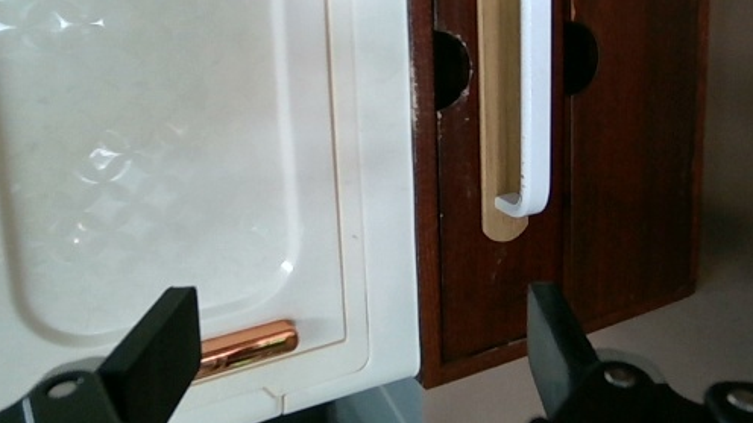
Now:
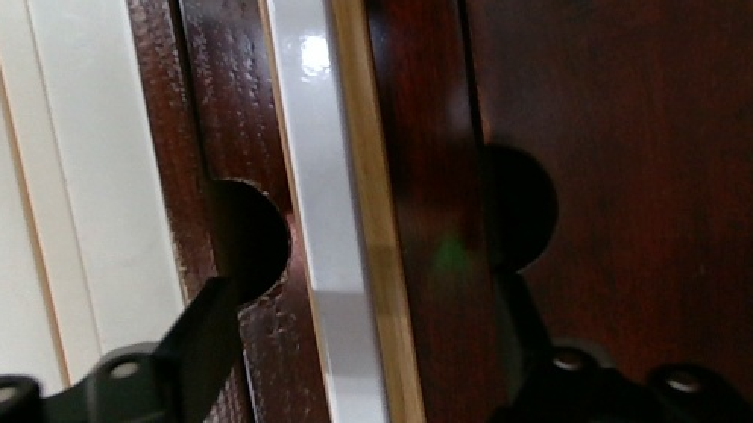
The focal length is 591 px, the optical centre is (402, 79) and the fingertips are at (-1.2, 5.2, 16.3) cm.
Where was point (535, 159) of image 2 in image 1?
[591, 32]
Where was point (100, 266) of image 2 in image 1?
[365, 82]
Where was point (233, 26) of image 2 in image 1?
out of view
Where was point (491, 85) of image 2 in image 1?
out of view
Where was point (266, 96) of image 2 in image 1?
out of view
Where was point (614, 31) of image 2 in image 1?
out of view
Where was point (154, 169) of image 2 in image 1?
[405, 21]
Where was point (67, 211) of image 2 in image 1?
[351, 44]
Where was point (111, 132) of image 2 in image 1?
out of view
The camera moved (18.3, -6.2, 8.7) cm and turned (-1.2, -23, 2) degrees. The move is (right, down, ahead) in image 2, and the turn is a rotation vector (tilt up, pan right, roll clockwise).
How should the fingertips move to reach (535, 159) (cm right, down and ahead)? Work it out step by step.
Match in image 1: (591, 32)
Lens distortion: small
With the camera's turn undone = (591, 32) rotated by (1.2, 23, -2) degrees = (909, -8)
Disparity in x = 909 - 535 = 374 px
Pixels from centre = 909 - 402 = 507 px
Depth = (focal length * move right - pixels from centre * move ahead) / disparity = (591 * 18.3 - 507 * 8.7) / 374 = (10815.3 - 4410.9) / 374 = 6404.4 / 374 = 17.1 cm
Right of the camera = (x - centre x) * depth / focal length = (535 - 402) * 17.1 / 591 = 3.8 cm
Down from the camera = (y - centre y) * depth / focal length = (159 - 79) * 17.1 / 591 = 2.3 cm
Offset = (right, down, depth) - fingertips = (3.8, 2.3, 17.1) - (-1.2, 5.2, 16.3) = (5.0, -2.9, 0.8) cm
Between the fingers? no
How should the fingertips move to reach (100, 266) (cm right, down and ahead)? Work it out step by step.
Match in image 1: (365, 82)
Lens distortion: small
With the camera's turn undone = (365, 82) rotated by (1.2, 23, -2) degrees = (610, 66)
Disparity in x = 610 - 100 = 510 px
Pixels from centre = 610 - 402 = 208 px
Depth = (focal length * move right - pixels from centre * move ahead) / disparity = (591 * 18.3 - 208 * 8.7) / 510 = (10815.3 - 1809.6) / 510 = 9005.7 / 510 = 17.7 cm
Right of the camera = (x - centre x) * depth / focal length = (100 - 402) * 17.7 / 591 = -9.0 cm
Down from the camera = (y - centre y) * depth / focal length = (266 - 79) * 17.7 / 591 = 5.6 cm
Offset = (right, down, depth) - fingertips = (-9.0, 5.6, 17.7) - (-1.2, 5.2, 16.3) = (-7.8, 0.4, 1.4) cm
Between the fingers? no
